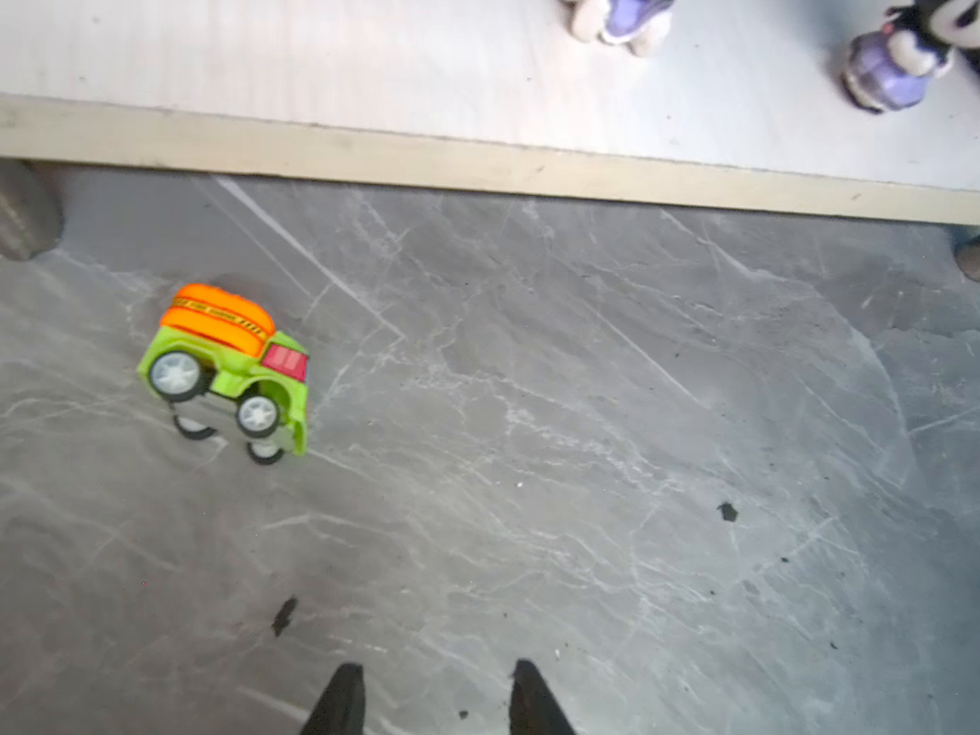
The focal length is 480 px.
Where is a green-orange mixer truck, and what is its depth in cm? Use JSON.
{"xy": [225, 369], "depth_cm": 13.1}
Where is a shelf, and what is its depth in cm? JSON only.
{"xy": [362, 72], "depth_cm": 12.1}
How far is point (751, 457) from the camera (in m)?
0.198
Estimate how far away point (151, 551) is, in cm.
13.7
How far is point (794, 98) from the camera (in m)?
0.164
